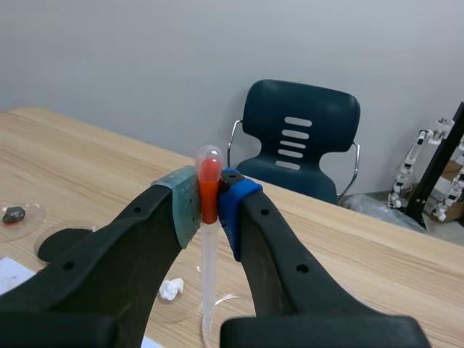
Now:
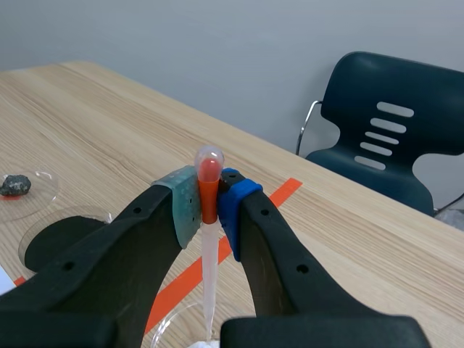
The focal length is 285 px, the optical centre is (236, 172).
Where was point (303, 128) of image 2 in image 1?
[230, 144]
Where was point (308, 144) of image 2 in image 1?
[237, 156]
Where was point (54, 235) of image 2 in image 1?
[55, 243]
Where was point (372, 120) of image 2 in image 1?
[283, 131]
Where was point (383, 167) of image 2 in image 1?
[298, 167]
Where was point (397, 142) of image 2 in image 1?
[304, 146]
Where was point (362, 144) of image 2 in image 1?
[279, 151]
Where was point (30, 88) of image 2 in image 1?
out of view
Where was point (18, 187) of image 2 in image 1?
[17, 215]
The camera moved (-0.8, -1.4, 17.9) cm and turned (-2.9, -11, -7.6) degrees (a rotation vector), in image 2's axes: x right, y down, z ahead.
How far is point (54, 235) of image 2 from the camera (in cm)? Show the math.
Match in image 1: (55, 243)
Lens distortion: small
Without the rotation = (55, 243) rotated by (2.9, 11, 7.6) degrees = (119, 203)
Shift in x = 119 − 54 = 65 px
Pixels from centre = 119 − 236 = -117 px
Depth = (focal length × move right − pixels from centre × move ahead) ÷ shift = (285 × (-0.8) − (-117) × 17.9) ÷ 65 = (-228 − (-2094.3)) ÷ 65 = 1866.3 ÷ 65 = 28.7 cm
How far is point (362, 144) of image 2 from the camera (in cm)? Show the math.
Match in image 1: (279, 151)
Lens distortion: small
Without the rotation = (279, 151) rotated by (2.9, 11, 7.6) degrees = (341, 145)
Shift in x = 341 − 362 = -21 px
Pixels from centre = 341 − 236 = 105 px
Depth = (focal length × move right − pixels from centre × move ahead) ÷ shift = (285 × (-0.8) − 105 × 17.9) ÷ (-21) = (-228 − 1879.5) ÷ (-21) = -2107.5 ÷ (-21) = 100.4 cm
